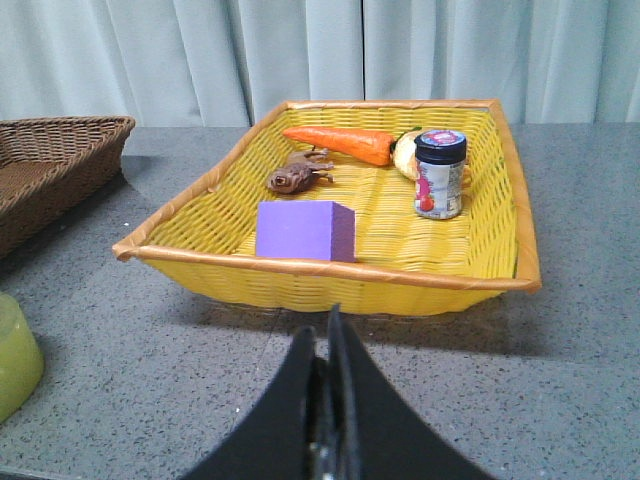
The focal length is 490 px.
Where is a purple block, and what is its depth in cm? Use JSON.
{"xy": [303, 229], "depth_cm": 34.8}
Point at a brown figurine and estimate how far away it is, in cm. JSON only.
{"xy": [297, 176], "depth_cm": 55.0}
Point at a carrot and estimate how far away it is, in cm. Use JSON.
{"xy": [340, 146], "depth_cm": 60.8}
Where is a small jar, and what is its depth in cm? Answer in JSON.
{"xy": [440, 172], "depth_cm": 46.2}
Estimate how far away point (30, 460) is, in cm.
29.8
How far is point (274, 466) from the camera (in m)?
0.064
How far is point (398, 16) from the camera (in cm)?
71.0
